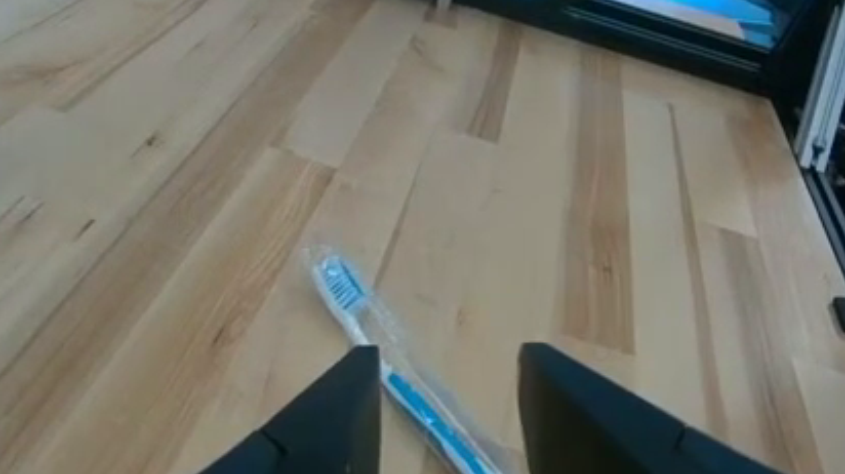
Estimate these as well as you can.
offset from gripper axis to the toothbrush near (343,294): left: 1.4 inches and down: 2.9 inches
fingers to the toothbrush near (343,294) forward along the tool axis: 7.3 inches
